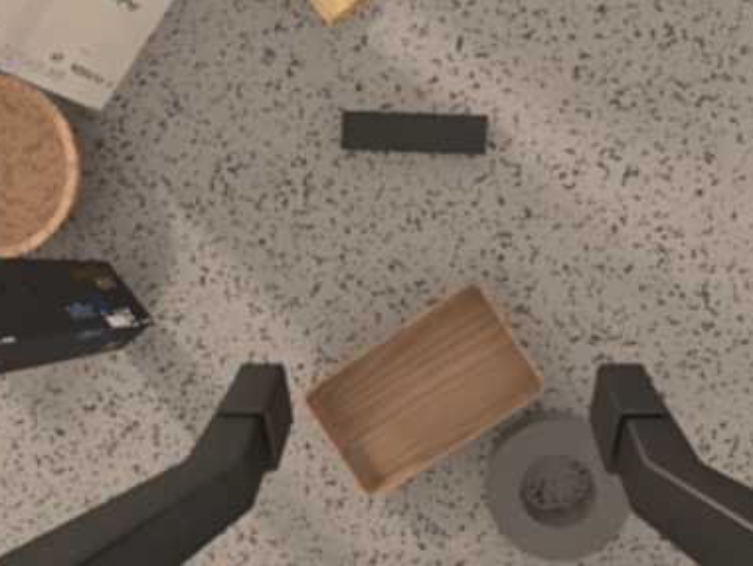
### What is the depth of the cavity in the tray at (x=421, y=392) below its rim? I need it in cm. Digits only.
1.5

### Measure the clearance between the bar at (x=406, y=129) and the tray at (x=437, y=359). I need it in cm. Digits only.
5.6

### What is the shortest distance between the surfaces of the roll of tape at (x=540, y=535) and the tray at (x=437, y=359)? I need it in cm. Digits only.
0.7

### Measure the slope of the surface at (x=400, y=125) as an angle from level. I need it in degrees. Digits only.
0

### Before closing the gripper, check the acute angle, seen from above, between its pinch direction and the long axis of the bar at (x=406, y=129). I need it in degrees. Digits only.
4

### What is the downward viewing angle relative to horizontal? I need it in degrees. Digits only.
80

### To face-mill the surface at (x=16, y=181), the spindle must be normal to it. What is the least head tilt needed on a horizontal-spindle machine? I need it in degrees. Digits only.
90

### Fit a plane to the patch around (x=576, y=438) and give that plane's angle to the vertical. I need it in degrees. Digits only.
89

